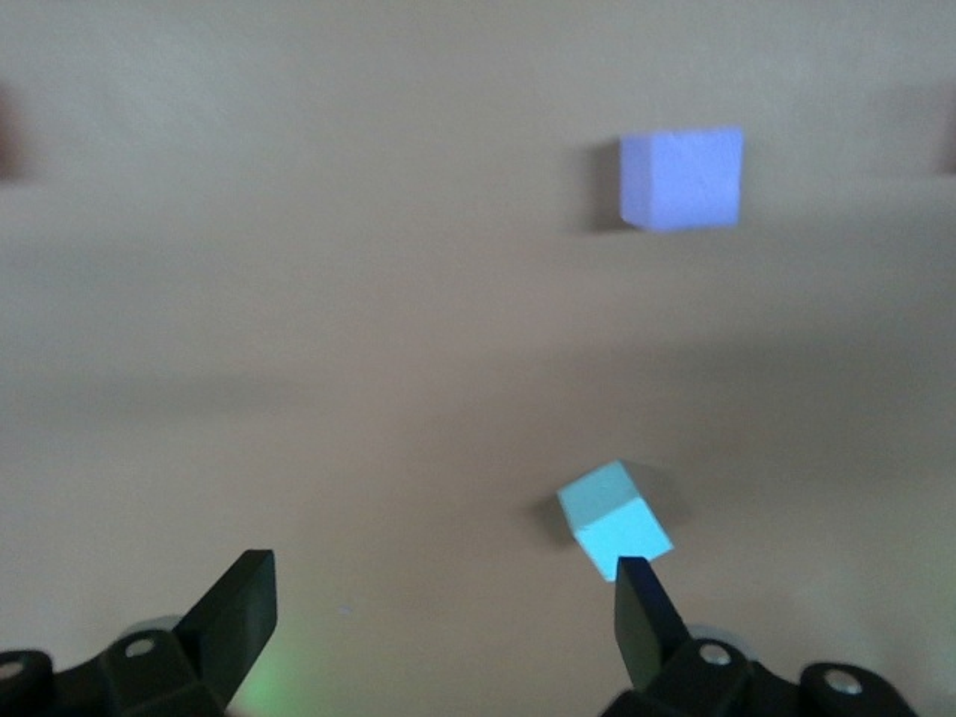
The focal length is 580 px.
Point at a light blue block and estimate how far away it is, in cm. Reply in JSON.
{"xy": [613, 522], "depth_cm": 44.1}
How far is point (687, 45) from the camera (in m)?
0.387
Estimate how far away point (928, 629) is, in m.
0.590
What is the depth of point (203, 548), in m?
0.493
